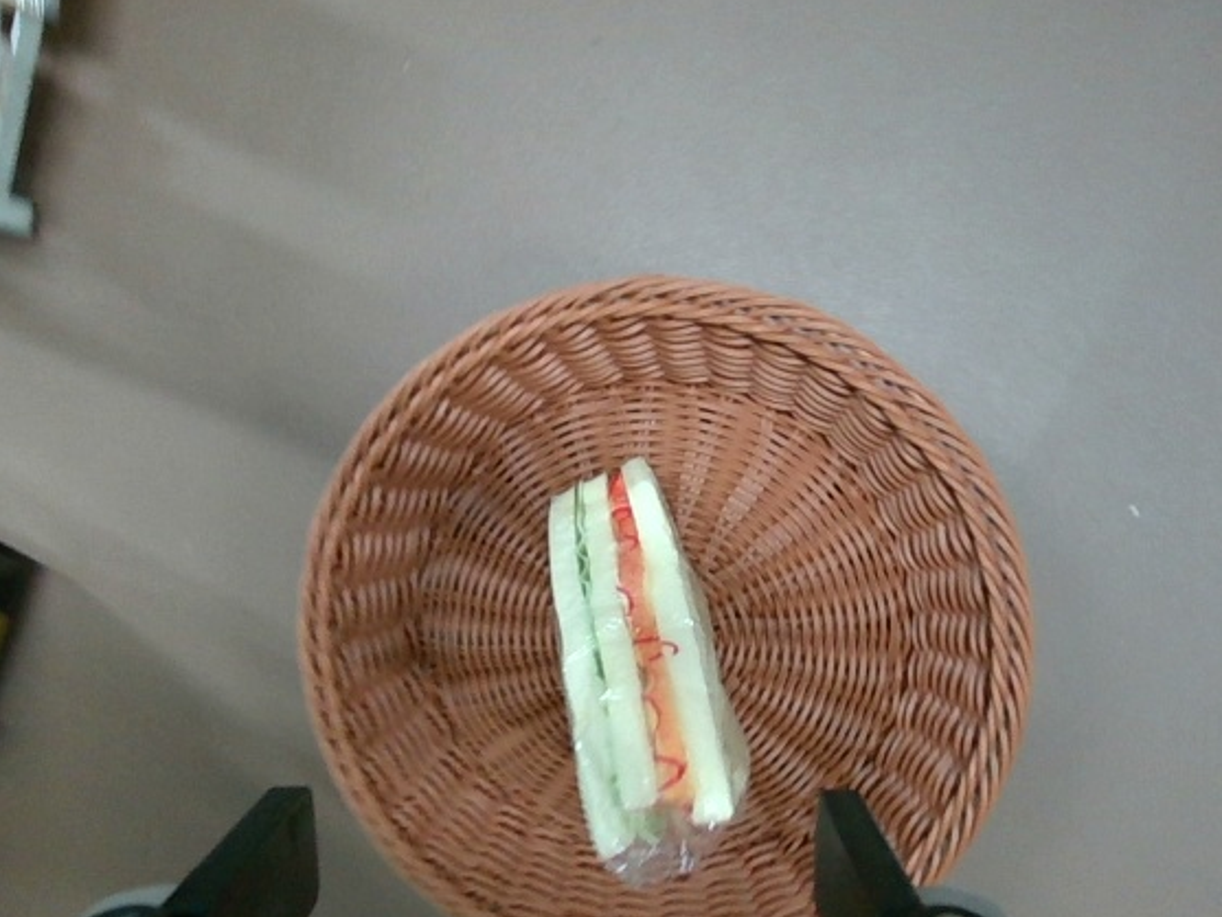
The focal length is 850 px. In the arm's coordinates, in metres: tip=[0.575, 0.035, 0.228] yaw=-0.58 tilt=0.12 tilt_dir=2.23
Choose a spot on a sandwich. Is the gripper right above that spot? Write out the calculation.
Sandwich: at (637, 665)
Spot straight below the gripper: (643, 624)
Error right in the picture ≈ -0.002 m
Error up in the picture ≈ -0.013 m
Picture right, in the arm's axes = (cos(yaw), sin(yaw)) = (cos(-0.58), sin(-0.58)) = (0.836, -0.548)
Picture up, in the arm's axes = (-sin(yaw), cos(yaw)) = (0.548, 0.836)
Move = error right × picture right + error up × picture up = -0.002 × (0.836, -0.548) + (-0.013) × (0.548, 0.836) = (-0.009, -0.010) m
New position = tip + move = (0.575, 0.035) + (-0.009, -0.010) = (0.566, 0.025) m
Length of the move = √((-0.009)² + (-0.010)²) = 0.013 m
Lined up (within 0.02 m)? 0.013 < 0.02, so yes
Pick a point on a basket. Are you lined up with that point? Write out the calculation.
Basket: at (828, 628)
Spot straight below the gripper: (643, 624)
Error right in the picture ≈ 0.073 m
Error up in the picture ≈ -0.019 m
Picture right, in the arm's axes = (cos(yaw), sin(yaw)) = (cos(-0.58), sin(-0.58)) = (0.836, -0.548)
Picture up, in the arm's axes = (-sin(yaw), cos(yaw)) = (0.548, 0.836)
Move = error right × picture right + error up × picture up = 0.073 × (0.836, -0.548) + (-0.019) × (0.548, 0.836) = (0.051, -0.056) m
New position = tip + move = (0.575, 0.035) + (0.051, -0.056) = (0.626, -0.021) m
Length of the move = √(0.051² + (-0.056)²) = 0.076 m
Lined up (within 0.02 m)? 0.076 ≥ 0.02, so no
